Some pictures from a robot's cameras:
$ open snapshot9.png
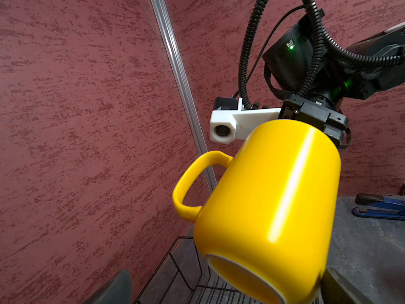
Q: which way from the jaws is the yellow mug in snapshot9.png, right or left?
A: right
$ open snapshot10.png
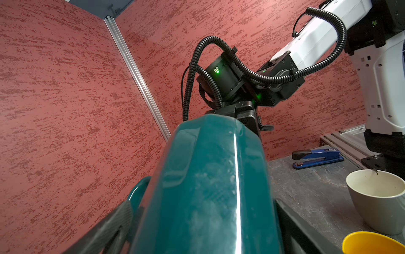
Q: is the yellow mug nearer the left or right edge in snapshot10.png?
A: right
